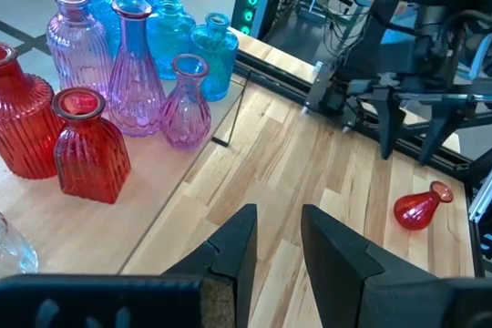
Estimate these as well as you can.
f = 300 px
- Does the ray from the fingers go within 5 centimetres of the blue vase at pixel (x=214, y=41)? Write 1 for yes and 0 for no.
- 0
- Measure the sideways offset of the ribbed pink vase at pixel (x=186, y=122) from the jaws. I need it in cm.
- 8.8 centimetres to the left
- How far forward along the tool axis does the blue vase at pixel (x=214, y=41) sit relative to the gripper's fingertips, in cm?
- 30.0 centimetres
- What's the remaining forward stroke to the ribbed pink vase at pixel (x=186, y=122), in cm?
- 22.8 centimetres
